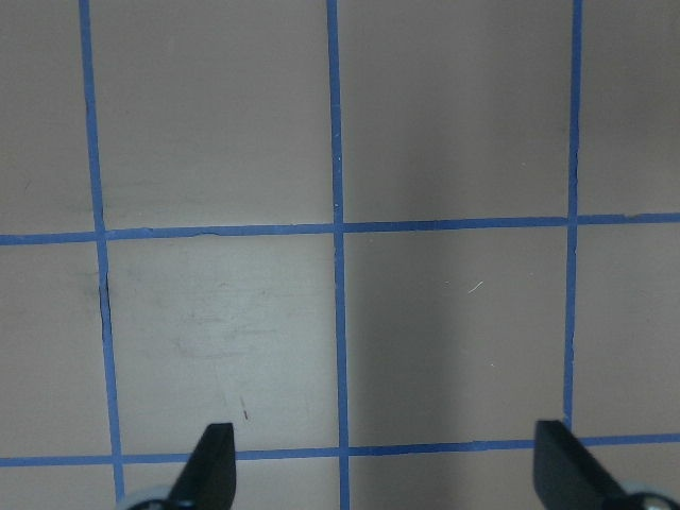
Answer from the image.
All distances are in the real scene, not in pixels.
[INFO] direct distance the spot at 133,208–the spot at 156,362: 6.4 in.
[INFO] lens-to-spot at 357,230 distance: 19.9 in.
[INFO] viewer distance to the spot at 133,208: 19.6 in.
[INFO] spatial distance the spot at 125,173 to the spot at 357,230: 9.5 in.
